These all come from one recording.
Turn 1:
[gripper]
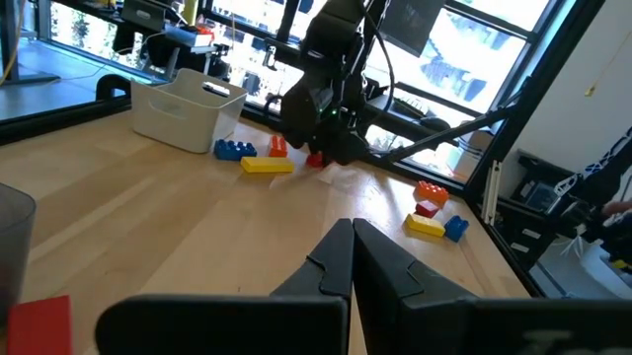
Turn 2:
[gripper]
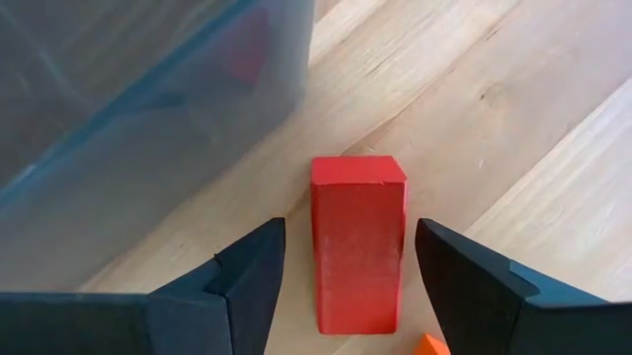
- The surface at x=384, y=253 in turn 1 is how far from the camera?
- 77 millimeters.
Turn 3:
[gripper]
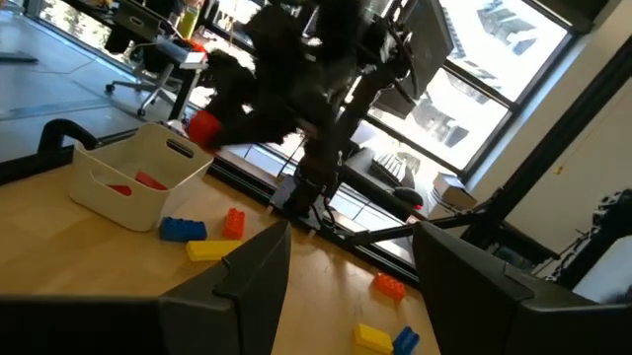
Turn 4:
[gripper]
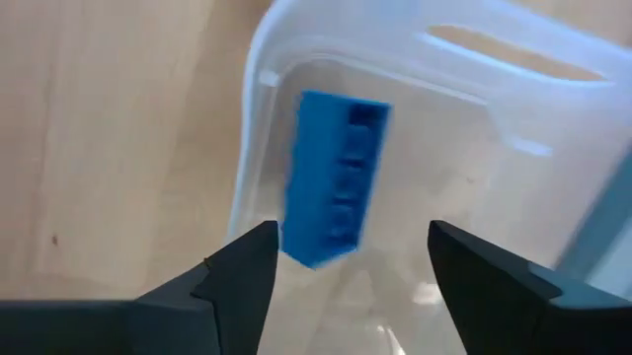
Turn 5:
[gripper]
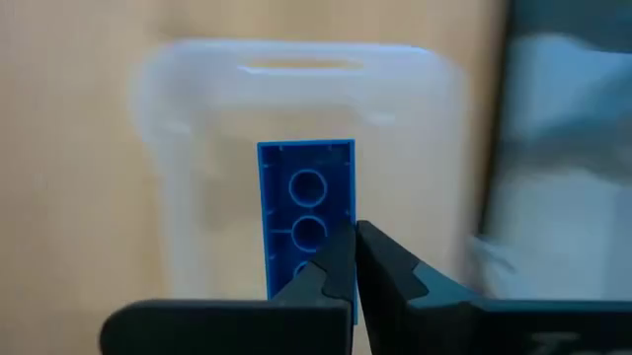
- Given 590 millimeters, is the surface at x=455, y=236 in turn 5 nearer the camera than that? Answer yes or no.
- Yes.
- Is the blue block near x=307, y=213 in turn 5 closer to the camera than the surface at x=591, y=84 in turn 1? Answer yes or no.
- Yes.
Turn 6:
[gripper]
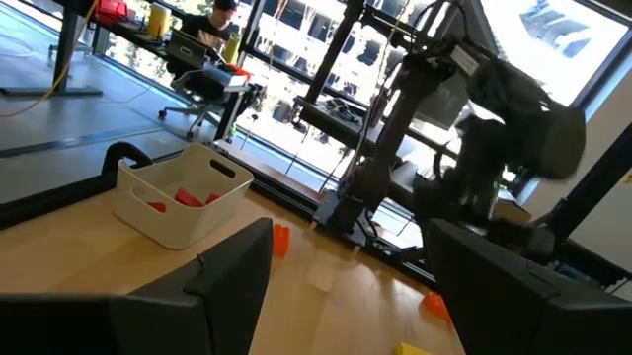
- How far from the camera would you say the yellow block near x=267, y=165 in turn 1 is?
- 531 millimeters.
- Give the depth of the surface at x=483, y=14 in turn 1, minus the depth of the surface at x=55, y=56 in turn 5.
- 2951 millimeters.
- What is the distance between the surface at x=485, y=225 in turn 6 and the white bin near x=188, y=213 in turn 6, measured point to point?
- 376 millimeters.
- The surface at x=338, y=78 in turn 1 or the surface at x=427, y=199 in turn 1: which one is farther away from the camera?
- The surface at x=427, y=199 in turn 1.
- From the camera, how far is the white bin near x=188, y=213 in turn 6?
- 430 millimeters.
